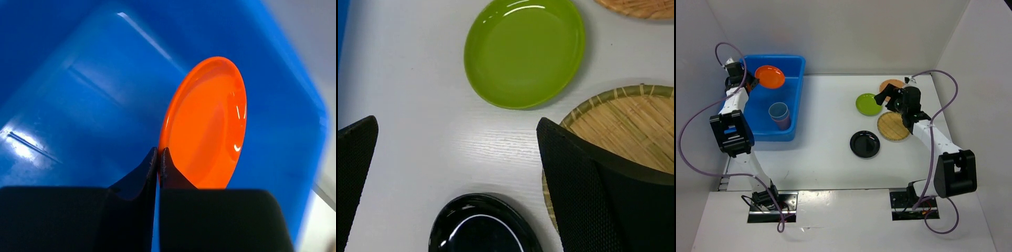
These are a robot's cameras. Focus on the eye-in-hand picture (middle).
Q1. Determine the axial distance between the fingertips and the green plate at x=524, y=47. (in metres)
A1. ~0.169 m

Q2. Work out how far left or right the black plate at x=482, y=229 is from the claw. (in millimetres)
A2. right by 23 mm

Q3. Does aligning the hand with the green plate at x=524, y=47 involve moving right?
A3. yes

